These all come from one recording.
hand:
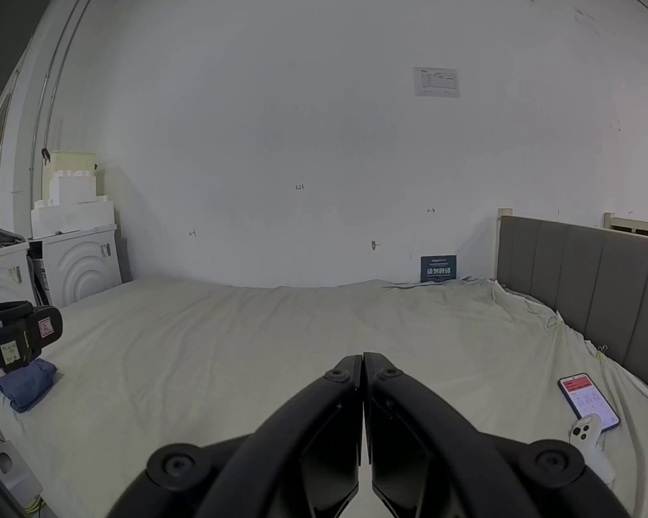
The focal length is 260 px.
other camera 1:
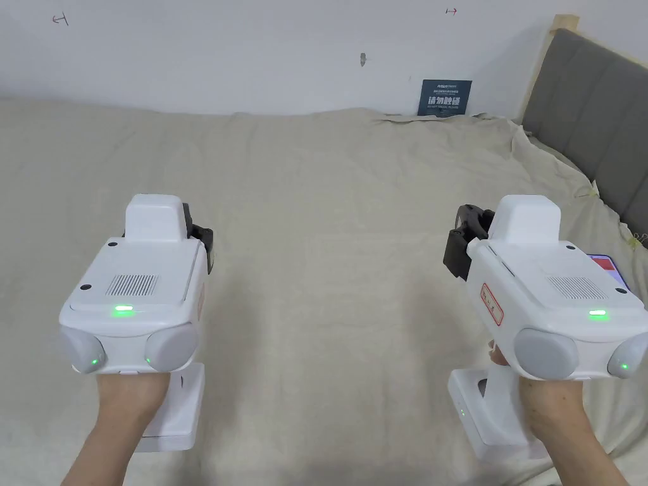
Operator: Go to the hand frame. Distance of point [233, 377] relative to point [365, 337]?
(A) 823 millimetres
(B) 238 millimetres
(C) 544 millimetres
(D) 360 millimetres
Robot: D
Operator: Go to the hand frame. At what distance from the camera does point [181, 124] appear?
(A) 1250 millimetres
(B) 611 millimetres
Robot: A
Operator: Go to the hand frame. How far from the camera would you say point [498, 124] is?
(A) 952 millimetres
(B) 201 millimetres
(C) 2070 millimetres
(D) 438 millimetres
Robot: A
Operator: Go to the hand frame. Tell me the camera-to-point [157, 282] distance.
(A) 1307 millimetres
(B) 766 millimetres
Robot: A
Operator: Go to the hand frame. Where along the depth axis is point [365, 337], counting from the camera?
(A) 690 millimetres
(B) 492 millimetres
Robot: A
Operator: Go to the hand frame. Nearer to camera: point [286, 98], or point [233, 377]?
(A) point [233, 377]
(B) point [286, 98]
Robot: A
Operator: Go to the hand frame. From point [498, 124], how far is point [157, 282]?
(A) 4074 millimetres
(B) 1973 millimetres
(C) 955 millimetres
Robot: B
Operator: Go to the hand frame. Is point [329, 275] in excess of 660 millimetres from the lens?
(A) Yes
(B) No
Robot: A
